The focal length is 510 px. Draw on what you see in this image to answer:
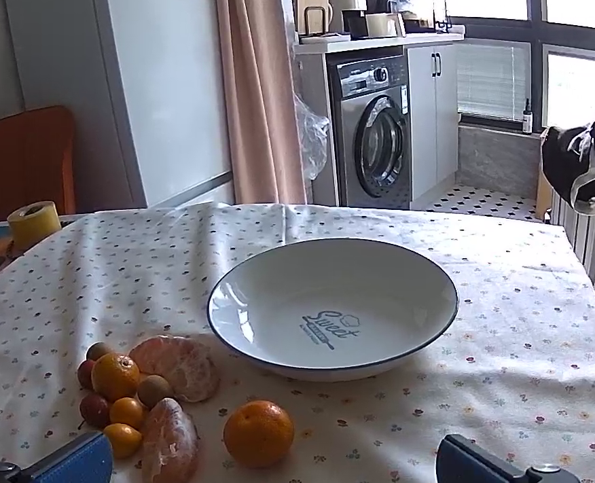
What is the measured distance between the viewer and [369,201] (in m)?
2.121

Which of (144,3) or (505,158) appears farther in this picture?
(505,158)

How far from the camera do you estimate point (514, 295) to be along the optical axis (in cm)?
45.5

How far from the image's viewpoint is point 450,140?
9.063ft

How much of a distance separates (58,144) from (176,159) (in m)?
0.321

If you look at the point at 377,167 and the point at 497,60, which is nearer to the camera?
the point at 377,167

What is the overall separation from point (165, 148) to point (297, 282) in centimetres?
89.8

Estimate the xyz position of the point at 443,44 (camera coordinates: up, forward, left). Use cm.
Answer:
(107.2, 250.3, -77.8)

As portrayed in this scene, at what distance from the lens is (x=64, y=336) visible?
0.454 m

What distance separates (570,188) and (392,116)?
109.2cm

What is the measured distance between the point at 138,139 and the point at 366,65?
1097 millimetres

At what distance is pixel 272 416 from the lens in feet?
0.971

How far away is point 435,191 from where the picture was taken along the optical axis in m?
2.710

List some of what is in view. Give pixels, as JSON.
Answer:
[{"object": "bowl", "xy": [419, 342]}]

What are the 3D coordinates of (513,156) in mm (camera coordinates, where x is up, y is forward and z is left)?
(510, 2675, -1217)

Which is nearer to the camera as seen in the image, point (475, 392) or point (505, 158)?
point (475, 392)

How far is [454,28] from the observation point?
266.0 cm

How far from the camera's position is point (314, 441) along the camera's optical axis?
31.4cm
